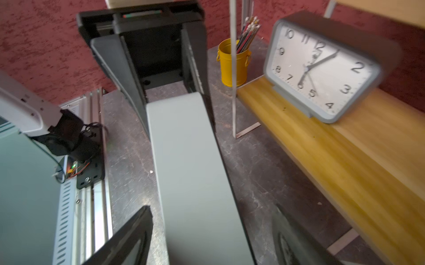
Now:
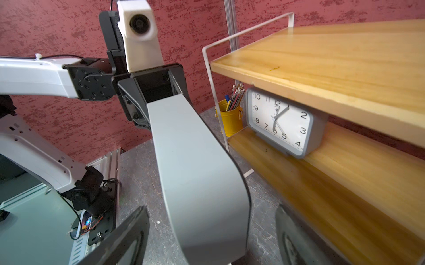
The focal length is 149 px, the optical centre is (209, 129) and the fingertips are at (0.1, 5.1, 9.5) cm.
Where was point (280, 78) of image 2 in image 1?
out of view
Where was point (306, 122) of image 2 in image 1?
[358, 78]
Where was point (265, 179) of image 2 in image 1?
[281, 143]
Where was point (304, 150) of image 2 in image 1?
[338, 114]
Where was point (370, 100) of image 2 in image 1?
out of view
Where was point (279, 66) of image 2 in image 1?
out of view
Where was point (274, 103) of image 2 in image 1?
[314, 46]
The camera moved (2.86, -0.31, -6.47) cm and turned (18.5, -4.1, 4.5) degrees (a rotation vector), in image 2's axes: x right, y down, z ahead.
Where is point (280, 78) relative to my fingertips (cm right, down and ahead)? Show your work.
Same point in image 1: out of view, so can't triangulate
Depth by eye ≈ 15.4 cm
Right of the camera ≈ 7.3 cm
Down from the camera ≈ -4.9 cm
From the fingertips = (right, down, depth) − fingertips = (7.3, -4.9, 15.4) − (0.1, 5.1, 9.5) = (7.2, -10.0, 5.9) cm
Between the fingers? no
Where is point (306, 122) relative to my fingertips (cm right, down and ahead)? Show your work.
Same point in image 1: (358, 78)
Lens distortion: small
Corrected for the turn = (358, 78) rotated by (-18.5, 4.1, -4.5) degrees = (367, 114)
Shift in x = 367 − 306 = 61 px
Pixels from centre = 367 − 209 = 158 px
Depth = (focal length × move right − pixels from centre × move ahead) ÷ shift = (149 × 2.86 − 158 × (-6.47)) ÷ 61 = (426.14 − (-1022.26)) ÷ 61 = 1448.4 ÷ 61 = 23.7 cm
Right of the camera = (x − centre x) × depth ÷ focal length = (306 − 209) × 23.7 ÷ 149 = 15.4 cm
Down from the camera = (y − centre y) × depth ÷ focal length = (122 − 129) × 23.7 ÷ 149 = -1.1 cm
From the fingertips = (right, down, depth) − fingertips = (15.4, -1.1, 23.7) − (0.1, 5.1, 9.5) = (15.3, -6.2, 14.2) cm
Between the fingers? no
